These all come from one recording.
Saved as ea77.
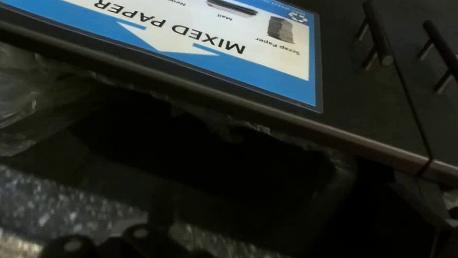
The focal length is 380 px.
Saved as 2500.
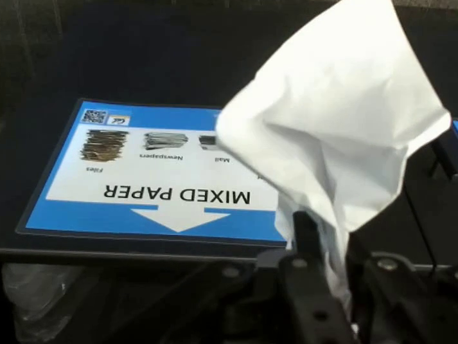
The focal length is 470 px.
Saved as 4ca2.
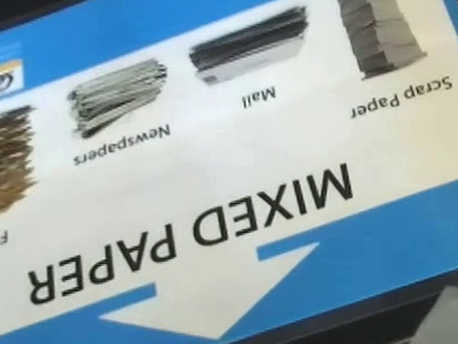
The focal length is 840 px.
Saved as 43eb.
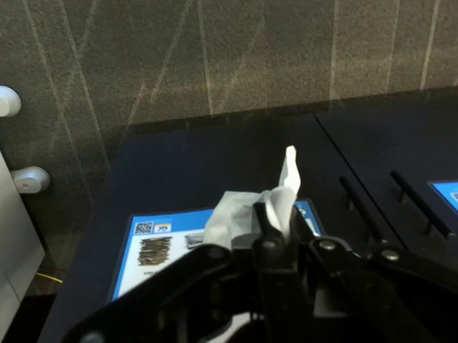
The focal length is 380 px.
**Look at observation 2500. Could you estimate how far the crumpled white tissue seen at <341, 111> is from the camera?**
Close to 14.6 cm.

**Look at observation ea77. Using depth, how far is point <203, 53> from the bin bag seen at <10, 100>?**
roughly 20.4 cm

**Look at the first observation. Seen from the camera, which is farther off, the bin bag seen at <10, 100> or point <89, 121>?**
It would be point <89, 121>.

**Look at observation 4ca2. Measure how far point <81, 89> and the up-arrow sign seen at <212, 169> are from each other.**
Looks like 9.2 cm.

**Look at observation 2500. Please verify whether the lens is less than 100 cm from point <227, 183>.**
yes

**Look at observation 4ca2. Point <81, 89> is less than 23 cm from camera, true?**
no

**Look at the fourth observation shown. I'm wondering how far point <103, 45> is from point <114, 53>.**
Approximately 3.0 cm.

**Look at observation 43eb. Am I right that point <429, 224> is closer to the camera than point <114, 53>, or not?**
yes

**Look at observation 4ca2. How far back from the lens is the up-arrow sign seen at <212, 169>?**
That's 38.5 cm.

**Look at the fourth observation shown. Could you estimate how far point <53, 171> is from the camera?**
104.4 cm or so.

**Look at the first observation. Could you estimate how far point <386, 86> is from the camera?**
Point <386, 86> sits about 38.8 cm away.

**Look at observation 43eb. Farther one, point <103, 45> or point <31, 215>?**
Point <31, 215> is deeper.

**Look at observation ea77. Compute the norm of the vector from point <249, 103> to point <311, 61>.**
It's about 11.4 cm.

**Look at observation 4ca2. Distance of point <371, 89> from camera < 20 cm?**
no

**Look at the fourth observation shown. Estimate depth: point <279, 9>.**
Around 84.1 cm.

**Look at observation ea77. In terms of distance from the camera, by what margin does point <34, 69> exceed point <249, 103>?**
Around 5.4 cm, I think.

